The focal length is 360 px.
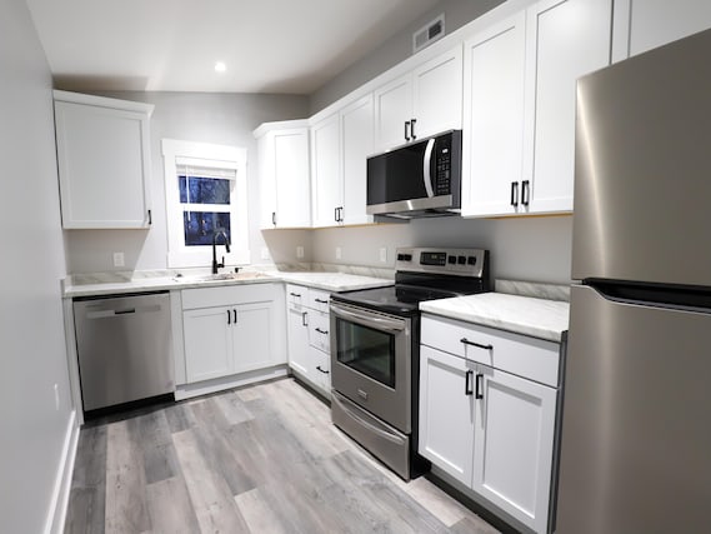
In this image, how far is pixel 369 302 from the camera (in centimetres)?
207

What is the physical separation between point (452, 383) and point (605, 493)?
693mm

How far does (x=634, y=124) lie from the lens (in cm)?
97

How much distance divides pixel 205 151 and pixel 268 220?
2.87 feet

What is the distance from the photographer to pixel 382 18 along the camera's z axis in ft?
8.22

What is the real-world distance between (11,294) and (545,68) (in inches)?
88.6

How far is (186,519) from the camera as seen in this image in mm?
1661

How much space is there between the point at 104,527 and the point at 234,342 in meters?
1.56

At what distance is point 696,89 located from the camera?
87cm

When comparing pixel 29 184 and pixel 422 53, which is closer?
pixel 29 184

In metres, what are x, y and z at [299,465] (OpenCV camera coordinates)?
(-0.32, 1.13, 2.06)

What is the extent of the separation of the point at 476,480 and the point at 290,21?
2.90 metres

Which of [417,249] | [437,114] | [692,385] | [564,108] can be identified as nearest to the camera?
[692,385]

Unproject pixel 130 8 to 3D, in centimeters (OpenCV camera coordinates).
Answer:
(-131, -151, 207)

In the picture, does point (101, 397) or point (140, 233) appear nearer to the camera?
point (101, 397)

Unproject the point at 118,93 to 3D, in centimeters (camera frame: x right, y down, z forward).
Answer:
(-207, -151, 309)

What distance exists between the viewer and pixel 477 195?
1.90m

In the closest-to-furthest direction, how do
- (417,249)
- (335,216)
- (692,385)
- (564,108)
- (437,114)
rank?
(692,385) → (564,108) → (437,114) → (417,249) → (335,216)

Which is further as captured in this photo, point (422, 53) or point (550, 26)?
point (422, 53)

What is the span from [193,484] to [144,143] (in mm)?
2525

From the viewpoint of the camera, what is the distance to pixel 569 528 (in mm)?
1194

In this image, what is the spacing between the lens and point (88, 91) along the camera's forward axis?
3.02 meters

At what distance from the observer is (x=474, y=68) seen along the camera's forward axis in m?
1.87
